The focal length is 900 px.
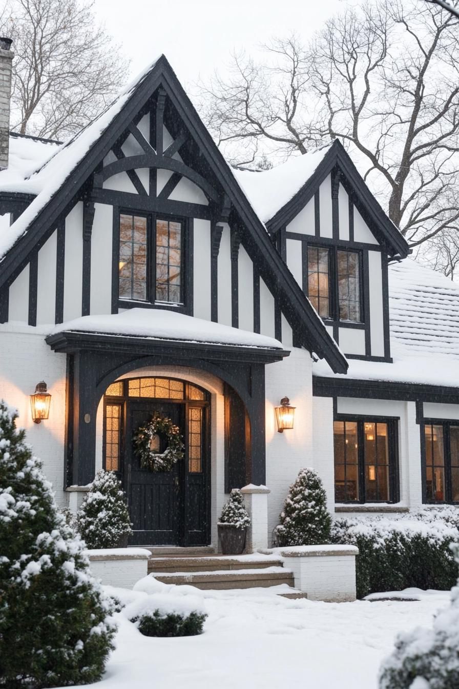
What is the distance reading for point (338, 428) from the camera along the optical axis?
53.9 ft

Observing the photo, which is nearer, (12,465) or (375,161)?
(12,465)

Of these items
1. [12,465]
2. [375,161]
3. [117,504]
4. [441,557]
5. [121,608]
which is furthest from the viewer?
[375,161]

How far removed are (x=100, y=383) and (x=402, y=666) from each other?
9.34 metres

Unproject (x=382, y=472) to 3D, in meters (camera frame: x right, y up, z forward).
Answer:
(2.86, -2.39, 16.75)

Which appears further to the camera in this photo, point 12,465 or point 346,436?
point 346,436

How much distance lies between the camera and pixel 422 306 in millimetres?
19234

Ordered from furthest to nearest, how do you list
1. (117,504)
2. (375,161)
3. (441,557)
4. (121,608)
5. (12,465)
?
(375,161)
(441,557)
(117,504)
(121,608)
(12,465)

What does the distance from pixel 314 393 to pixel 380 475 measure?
7.28 feet

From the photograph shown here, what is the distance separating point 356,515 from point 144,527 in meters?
4.11

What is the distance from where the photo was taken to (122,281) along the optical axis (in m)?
14.0

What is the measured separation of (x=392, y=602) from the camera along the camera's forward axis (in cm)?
1253

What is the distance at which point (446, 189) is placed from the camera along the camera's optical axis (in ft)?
91.1

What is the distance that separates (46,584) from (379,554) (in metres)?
8.40

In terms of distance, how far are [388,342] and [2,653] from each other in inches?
482

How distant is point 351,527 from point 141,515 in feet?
10.7

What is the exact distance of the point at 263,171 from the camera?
18.7m

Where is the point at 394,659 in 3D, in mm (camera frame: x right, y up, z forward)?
(728, -1385, 3955)

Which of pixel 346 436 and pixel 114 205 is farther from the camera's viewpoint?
pixel 346 436

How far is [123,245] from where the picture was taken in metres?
14.1

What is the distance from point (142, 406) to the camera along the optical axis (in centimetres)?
1422

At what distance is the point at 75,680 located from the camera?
615 centimetres

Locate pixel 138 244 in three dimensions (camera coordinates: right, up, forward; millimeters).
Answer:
(-1439, 1576, 14203)
